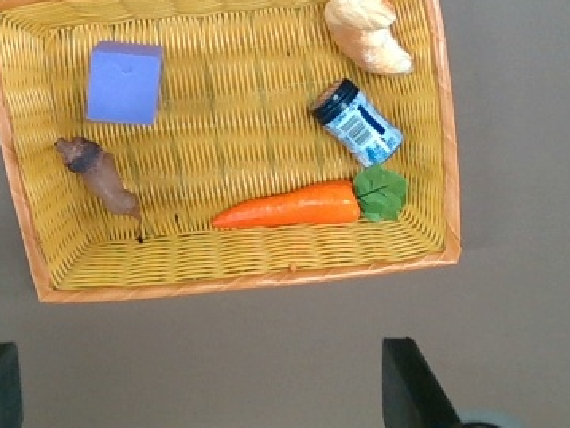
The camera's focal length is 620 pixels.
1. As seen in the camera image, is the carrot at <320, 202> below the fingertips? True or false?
False.
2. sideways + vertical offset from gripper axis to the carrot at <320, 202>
In the end effector's frame, pointing the fingers straight at the carrot at <320, 202> calls for a shift of 9 cm to the right and 6 cm down.
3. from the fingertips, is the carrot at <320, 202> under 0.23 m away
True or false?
false
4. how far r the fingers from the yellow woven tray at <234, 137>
The yellow woven tray at <234, 137> is 44 cm away.
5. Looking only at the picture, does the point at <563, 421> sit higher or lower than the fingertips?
The point at <563, 421> is lower in the picture.
